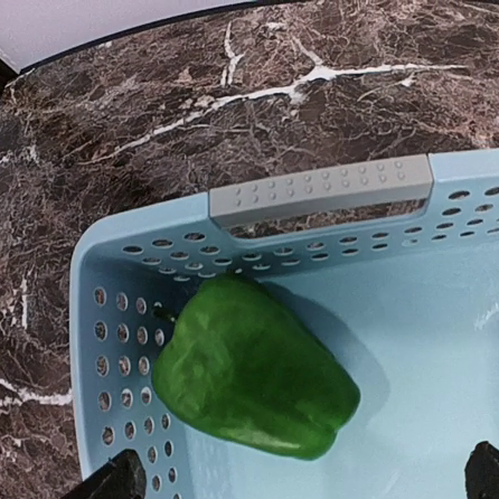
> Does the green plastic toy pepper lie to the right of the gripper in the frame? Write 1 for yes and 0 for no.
0
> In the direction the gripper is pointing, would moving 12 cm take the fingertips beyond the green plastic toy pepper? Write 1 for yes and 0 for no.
1
